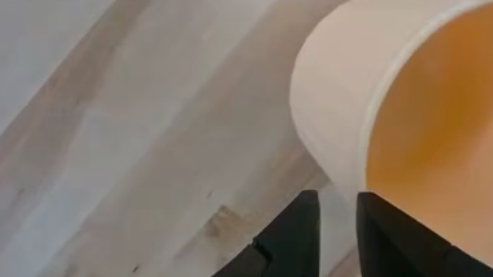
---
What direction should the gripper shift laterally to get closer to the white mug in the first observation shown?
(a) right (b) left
a
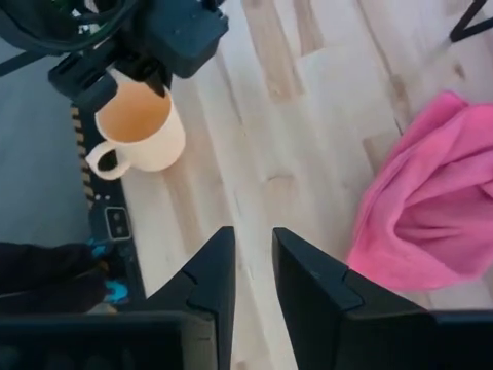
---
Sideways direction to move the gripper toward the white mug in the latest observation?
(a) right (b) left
b
